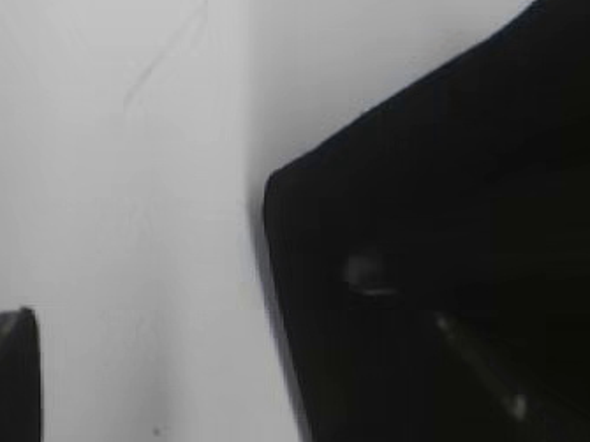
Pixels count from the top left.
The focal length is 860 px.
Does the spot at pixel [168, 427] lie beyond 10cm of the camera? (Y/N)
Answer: Y
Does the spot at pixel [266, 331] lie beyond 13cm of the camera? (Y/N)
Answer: Y
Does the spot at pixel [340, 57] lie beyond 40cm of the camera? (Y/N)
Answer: N
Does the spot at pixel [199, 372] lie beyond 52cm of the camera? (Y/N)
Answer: N
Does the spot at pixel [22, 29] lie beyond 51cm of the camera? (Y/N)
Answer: N
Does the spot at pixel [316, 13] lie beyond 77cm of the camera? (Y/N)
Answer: N
